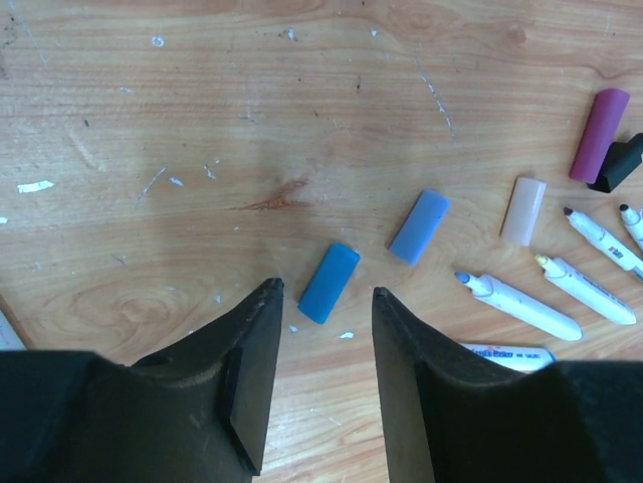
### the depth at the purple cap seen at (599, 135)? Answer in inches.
Close to 7.0 inches.

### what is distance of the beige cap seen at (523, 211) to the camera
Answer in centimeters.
The depth is 17.7 centimeters.

